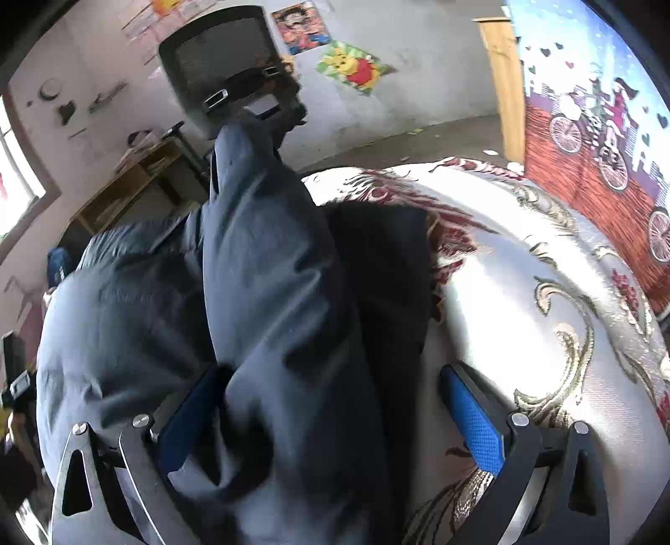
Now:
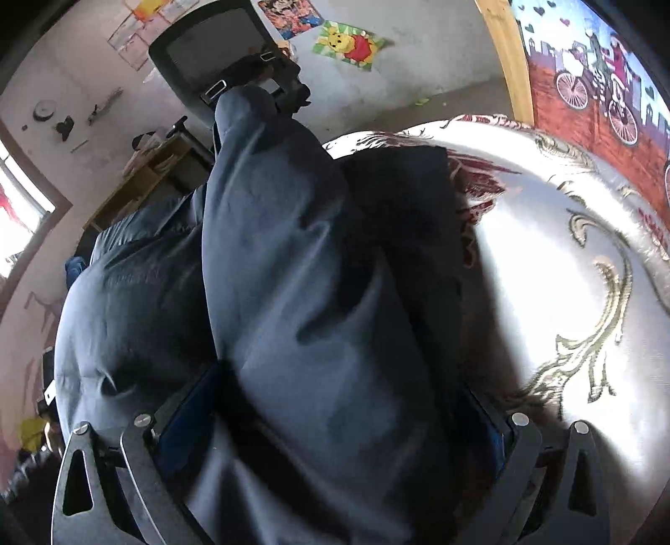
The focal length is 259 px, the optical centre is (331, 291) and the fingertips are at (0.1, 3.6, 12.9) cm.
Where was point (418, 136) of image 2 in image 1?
[403, 177]
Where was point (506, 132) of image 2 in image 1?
[490, 186]
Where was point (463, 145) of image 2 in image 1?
[446, 195]
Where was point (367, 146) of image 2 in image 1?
[353, 188]
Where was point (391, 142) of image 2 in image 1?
[377, 184]
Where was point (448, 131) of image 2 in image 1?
[433, 177]
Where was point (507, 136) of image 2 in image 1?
[490, 190]
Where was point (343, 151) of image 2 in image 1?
[330, 191]
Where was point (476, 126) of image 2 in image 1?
[462, 175]
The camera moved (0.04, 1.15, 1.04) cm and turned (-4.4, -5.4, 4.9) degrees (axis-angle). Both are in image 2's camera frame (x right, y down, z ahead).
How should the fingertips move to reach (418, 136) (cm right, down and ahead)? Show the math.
In image 1: (403, 177)
Lens distortion: too large to triangulate
Estimated depth ≈ 21.1 cm
Right of the camera ≈ 8.6 cm
Down from the camera ≈ -15.2 cm
Offset = (right, down, depth) − fingertips = (8.6, -15.2, 21.1) − (0.1, 3.6, 12.9) = (8.5, -18.8, 8.2) cm
Would the fingertips close on that exact spot? no
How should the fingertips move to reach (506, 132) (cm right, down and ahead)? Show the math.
In image 1: (490, 186)
Lens distortion: too large to triangulate
Estimated depth ≈ 14.0 cm
Right of the camera ≈ 13.9 cm
Down from the camera ≈ -12.6 cm
Offset = (right, down, depth) − fingertips = (13.9, -12.6, 14.0) − (0.1, 3.6, 12.9) = (13.8, -16.2, 1.1) cm
Would the fingertips close on that exact spot? no
